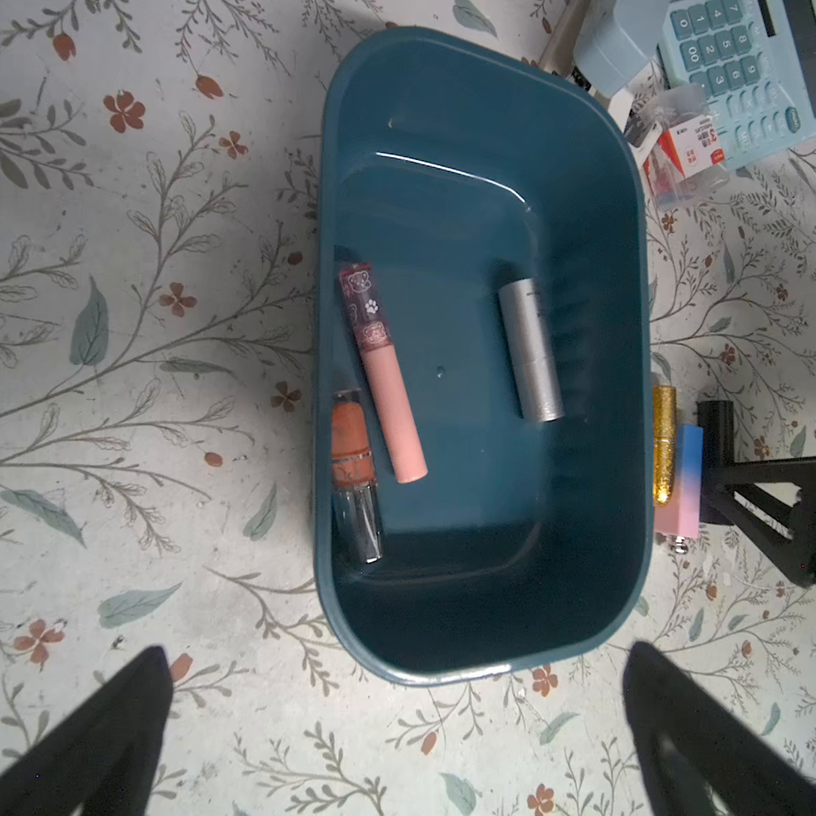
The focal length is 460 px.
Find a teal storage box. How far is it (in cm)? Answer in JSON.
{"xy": [482, 188], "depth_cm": 26.3}
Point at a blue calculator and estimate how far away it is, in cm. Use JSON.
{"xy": [763, 52], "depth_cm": 34.8}
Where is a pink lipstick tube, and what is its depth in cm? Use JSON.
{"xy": [364, 310], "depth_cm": 21.8}
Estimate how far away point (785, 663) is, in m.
0.357
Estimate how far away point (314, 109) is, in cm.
23.4
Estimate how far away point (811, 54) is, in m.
0.353
